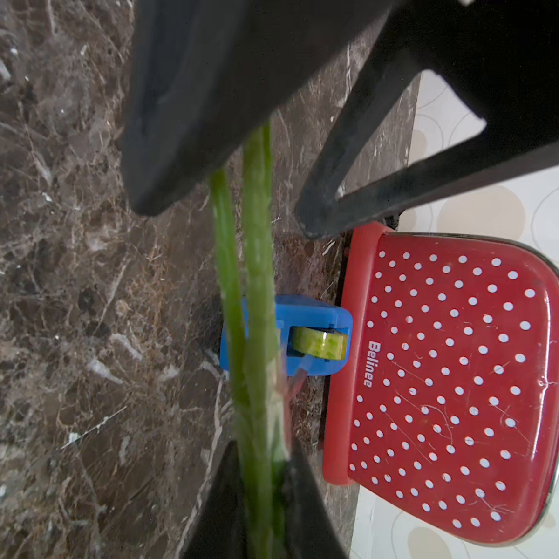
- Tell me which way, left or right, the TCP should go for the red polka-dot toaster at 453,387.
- right
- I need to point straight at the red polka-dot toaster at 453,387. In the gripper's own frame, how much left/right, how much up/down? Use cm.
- right 16.0 centimetres, down 11.0 centimetres
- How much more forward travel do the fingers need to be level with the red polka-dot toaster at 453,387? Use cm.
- 13.9 centimetres
